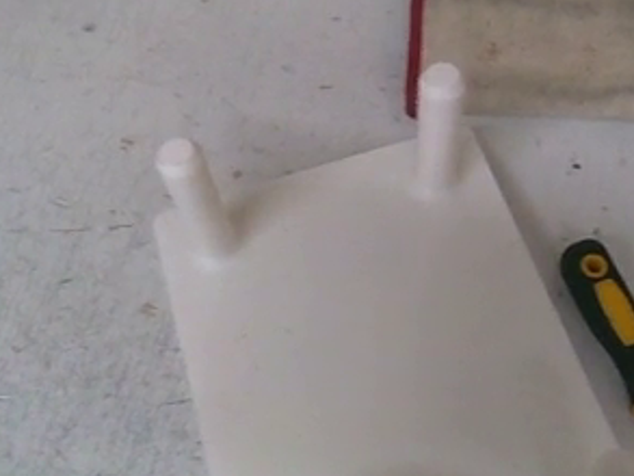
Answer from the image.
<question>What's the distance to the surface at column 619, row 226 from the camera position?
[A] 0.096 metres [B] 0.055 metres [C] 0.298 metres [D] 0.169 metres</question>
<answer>[C] 0.298 metres</answer>
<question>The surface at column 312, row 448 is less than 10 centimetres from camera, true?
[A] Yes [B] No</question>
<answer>[B] No</answer>
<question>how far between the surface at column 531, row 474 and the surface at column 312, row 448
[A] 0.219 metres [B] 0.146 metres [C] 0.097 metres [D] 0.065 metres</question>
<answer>[D] 0.065 metres</answer>
